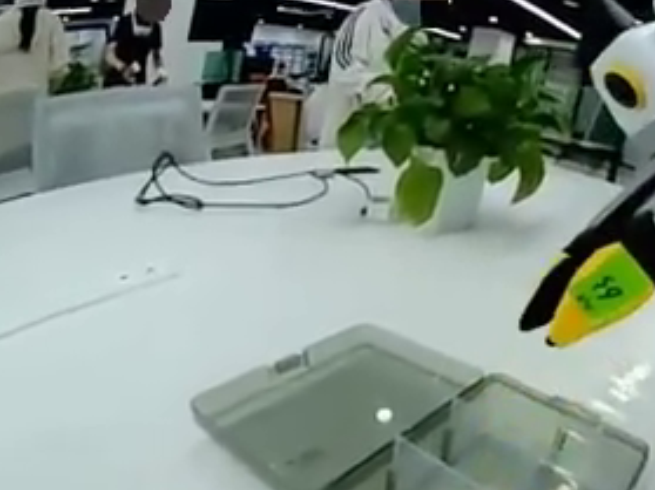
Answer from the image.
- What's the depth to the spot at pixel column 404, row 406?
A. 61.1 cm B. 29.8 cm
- B
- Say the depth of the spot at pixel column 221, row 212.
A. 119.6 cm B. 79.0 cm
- B
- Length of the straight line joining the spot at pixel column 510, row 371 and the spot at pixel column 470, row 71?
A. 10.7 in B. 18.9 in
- B
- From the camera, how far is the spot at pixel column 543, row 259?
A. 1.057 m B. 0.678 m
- B
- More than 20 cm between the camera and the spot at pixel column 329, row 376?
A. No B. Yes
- B
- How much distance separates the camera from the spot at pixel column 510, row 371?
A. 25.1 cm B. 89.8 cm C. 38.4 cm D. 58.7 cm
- C
